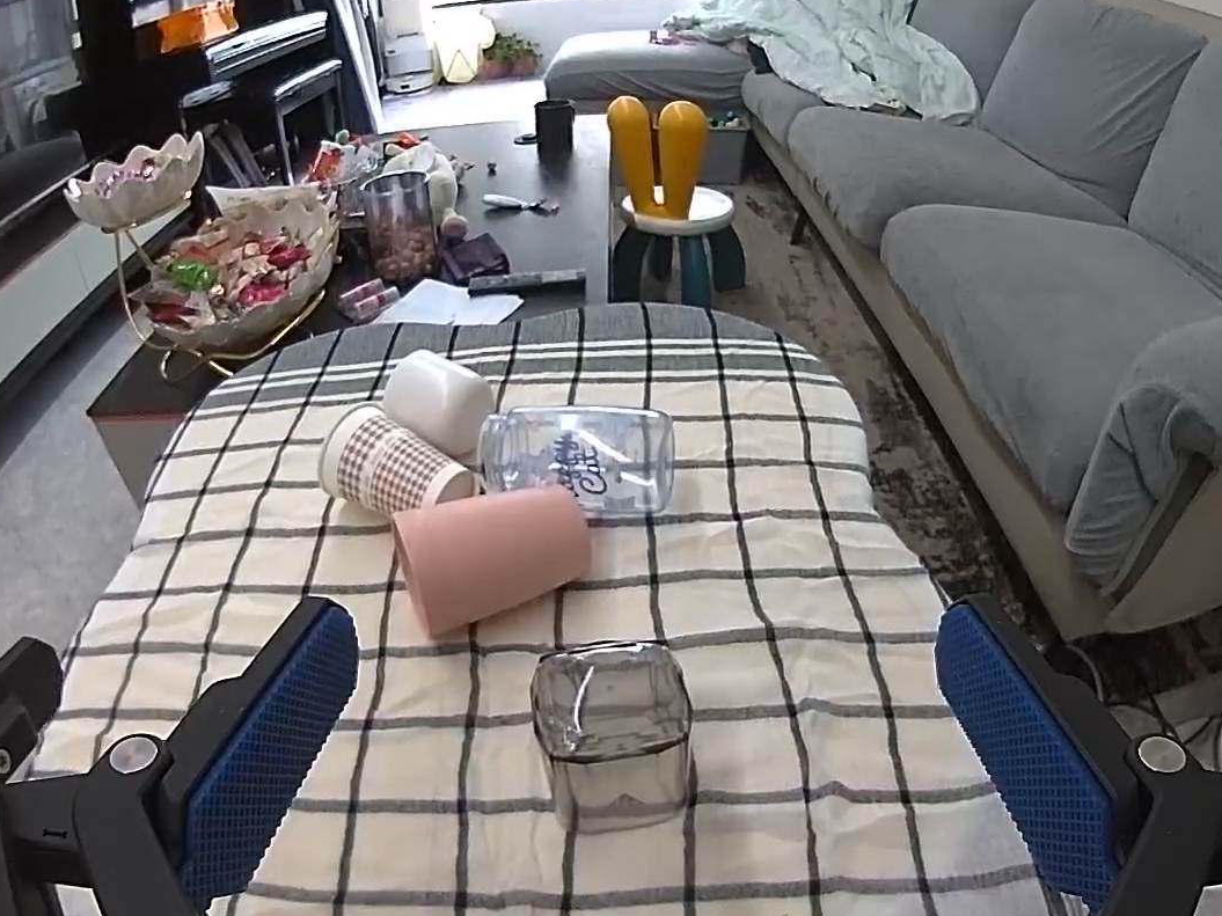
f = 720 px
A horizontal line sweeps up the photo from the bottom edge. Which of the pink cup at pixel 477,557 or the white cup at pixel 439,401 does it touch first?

the pink cup

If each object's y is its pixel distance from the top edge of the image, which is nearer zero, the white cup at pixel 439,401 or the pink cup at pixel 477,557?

the white cup

